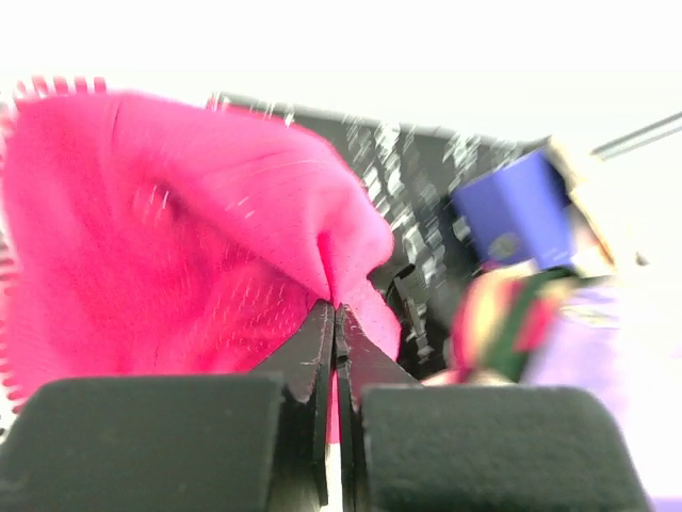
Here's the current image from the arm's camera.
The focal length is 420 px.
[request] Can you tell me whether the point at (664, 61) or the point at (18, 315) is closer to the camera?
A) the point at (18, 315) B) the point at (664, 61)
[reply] A
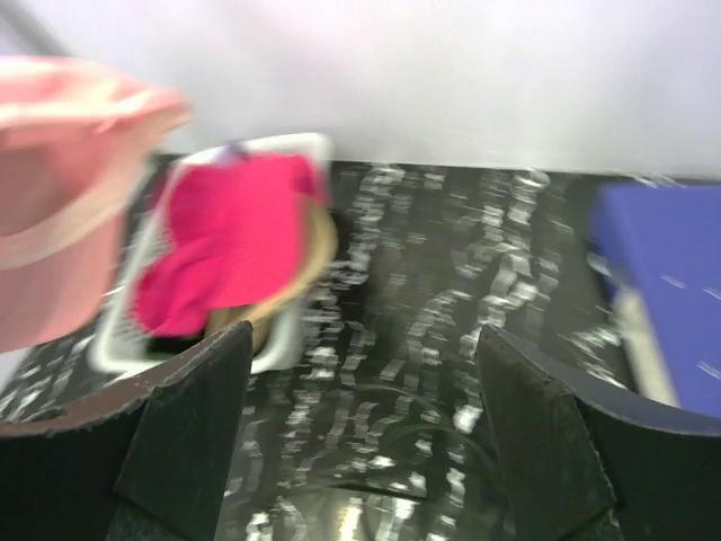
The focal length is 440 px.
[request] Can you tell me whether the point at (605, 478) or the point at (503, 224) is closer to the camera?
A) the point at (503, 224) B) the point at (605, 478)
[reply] B
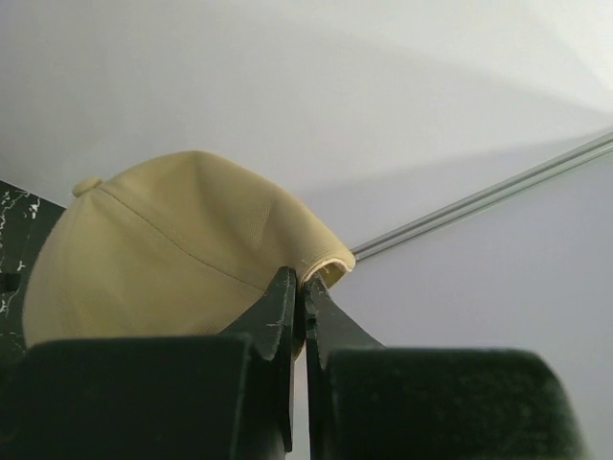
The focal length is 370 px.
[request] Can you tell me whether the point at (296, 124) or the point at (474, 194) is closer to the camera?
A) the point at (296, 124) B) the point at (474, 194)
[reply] A
